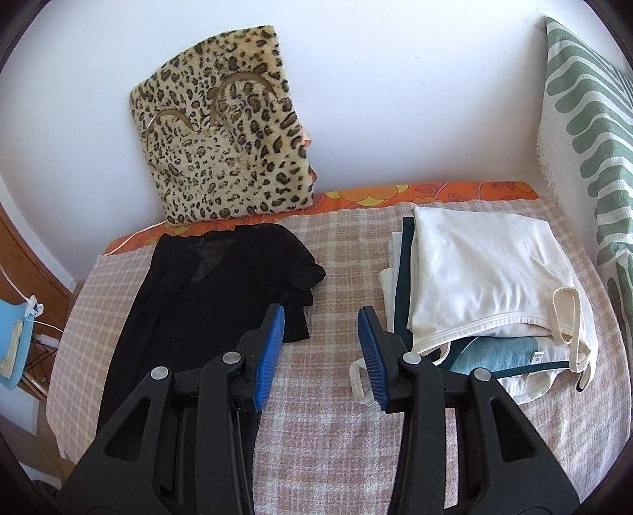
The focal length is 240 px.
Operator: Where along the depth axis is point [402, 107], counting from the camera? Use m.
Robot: 0.385m.
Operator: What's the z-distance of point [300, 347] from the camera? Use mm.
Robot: 259mm.
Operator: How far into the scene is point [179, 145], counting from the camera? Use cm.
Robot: 40.2cm.
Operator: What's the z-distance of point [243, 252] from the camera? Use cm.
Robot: 37.0cm.
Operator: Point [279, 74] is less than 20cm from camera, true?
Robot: No.
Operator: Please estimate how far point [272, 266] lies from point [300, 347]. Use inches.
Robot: 4.8in.
